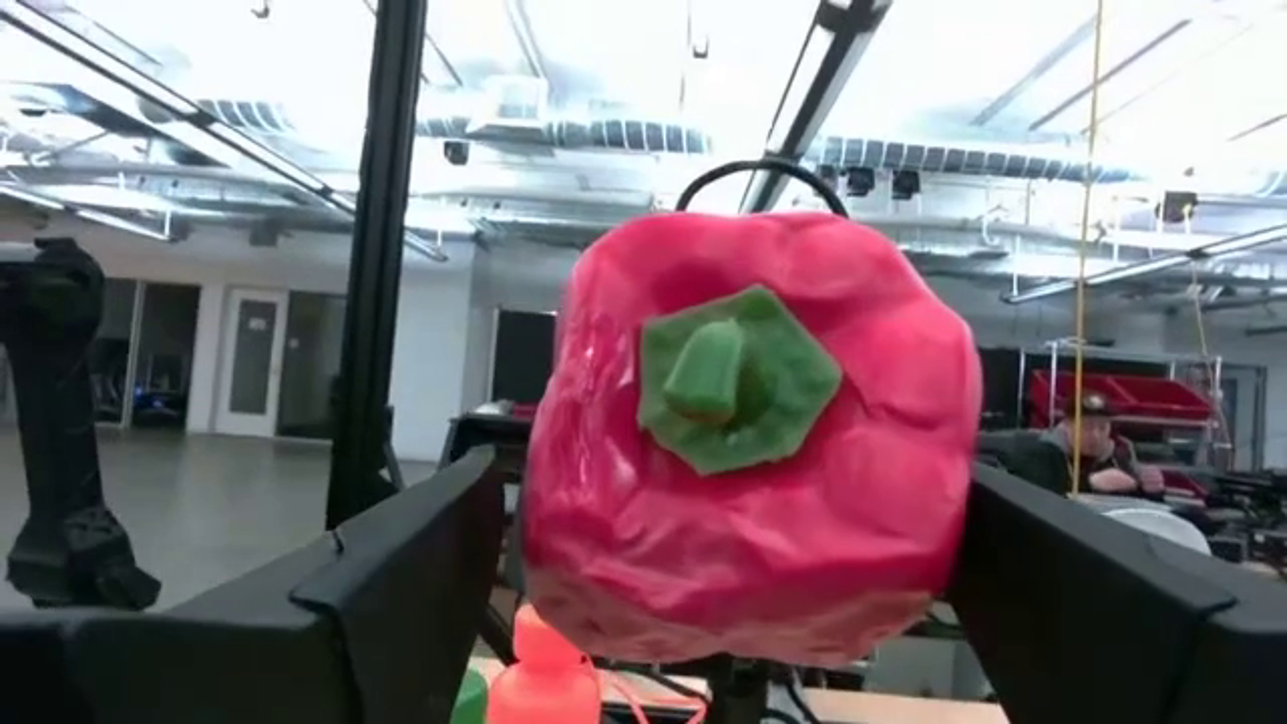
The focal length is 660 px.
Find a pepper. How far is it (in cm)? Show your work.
Position in the image: (757, 423)
Edge pixels: (747, 655), (757, 216)
Size in the image = √((757 − 747)² + (655 − 216)²) = 439 px
True size ≈ 6.1 cm
Depth = focal length × true size ÷ size in the image = 660 × 6.1 ÷ 439 = 9.2 cm
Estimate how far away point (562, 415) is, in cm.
8.9
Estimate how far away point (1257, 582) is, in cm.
6.2
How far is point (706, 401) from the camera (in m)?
0.083
